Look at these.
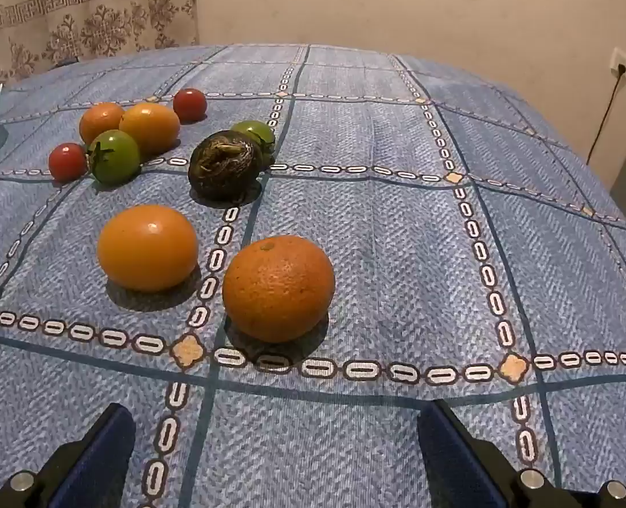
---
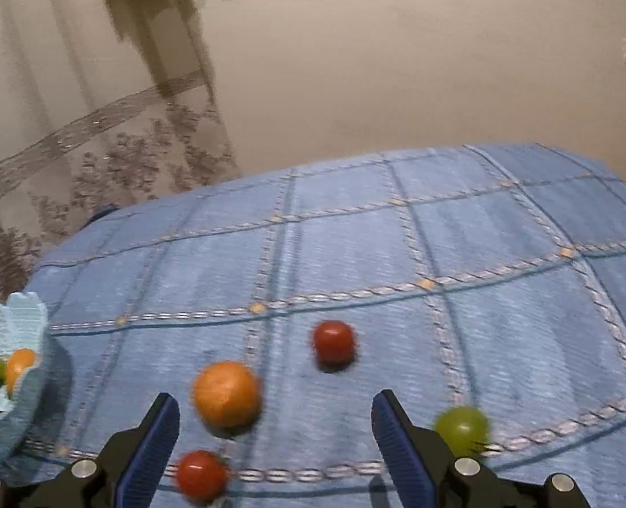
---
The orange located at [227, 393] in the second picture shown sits 17.1 cm from the camera.
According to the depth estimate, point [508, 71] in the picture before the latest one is 96.0 cm from the camera.
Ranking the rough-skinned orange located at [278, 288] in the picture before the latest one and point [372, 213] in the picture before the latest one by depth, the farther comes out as point [372, 213] in the picture before the latest one.
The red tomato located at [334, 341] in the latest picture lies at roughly 19.8 cm from the camera.
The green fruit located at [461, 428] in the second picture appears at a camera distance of 13.5 cm.
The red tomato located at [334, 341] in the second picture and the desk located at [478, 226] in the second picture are 18.1 cm apart.
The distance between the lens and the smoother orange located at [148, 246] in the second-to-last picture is 12.1 cm.
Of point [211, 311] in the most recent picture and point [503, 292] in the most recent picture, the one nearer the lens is point [503, 292] in the most recent picture.
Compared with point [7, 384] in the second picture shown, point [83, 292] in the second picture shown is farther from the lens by 14.5 cm.
